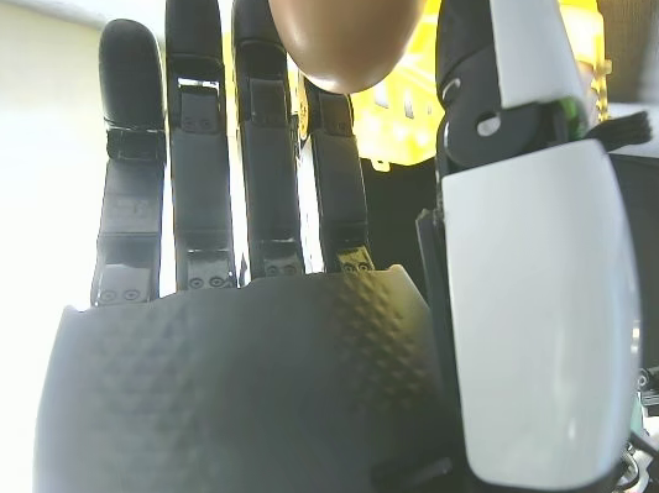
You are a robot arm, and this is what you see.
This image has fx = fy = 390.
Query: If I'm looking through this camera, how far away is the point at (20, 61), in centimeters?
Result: 30.4 cm
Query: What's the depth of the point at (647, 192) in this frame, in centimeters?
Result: 60.3 cm
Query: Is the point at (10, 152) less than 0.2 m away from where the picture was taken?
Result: no
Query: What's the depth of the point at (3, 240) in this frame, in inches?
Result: 12.0 in
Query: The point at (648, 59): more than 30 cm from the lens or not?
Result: no
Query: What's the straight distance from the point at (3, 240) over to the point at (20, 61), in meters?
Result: 0.137 m
